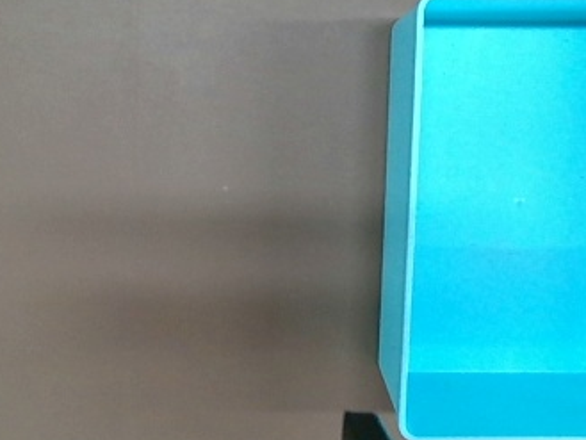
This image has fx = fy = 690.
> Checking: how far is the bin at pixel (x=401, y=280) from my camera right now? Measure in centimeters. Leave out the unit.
52.6
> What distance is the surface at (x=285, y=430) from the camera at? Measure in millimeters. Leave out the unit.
624
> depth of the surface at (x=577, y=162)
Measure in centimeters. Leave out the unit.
60.3
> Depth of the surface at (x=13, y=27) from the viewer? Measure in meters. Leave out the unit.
0.525
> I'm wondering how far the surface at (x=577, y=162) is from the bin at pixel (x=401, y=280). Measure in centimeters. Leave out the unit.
19.5
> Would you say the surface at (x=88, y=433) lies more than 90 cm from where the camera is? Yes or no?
No.
